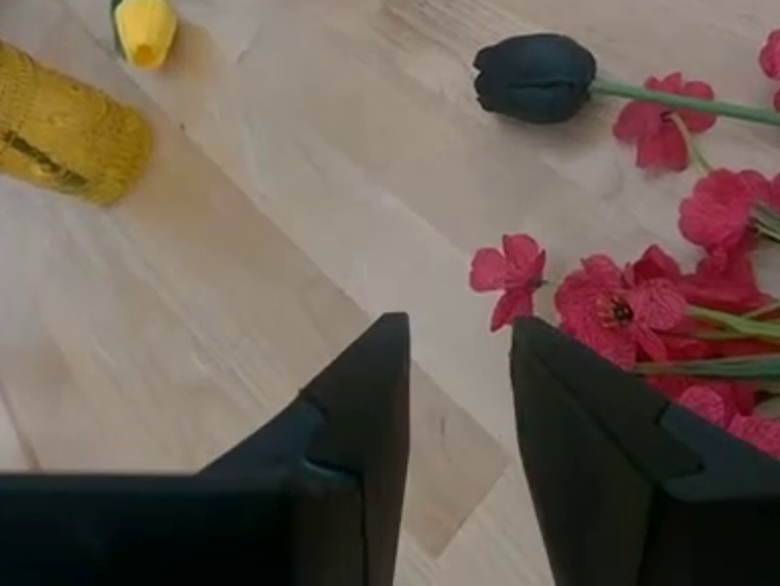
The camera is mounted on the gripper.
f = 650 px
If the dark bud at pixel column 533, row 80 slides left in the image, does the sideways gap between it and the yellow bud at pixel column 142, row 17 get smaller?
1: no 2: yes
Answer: 2
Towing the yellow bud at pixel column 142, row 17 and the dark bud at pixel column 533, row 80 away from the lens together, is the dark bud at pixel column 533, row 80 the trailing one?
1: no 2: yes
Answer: 2
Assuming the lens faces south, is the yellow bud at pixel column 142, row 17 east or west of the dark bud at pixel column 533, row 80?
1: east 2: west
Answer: 1
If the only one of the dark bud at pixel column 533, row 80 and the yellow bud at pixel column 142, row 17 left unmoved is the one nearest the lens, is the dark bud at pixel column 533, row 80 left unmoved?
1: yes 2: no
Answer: 1
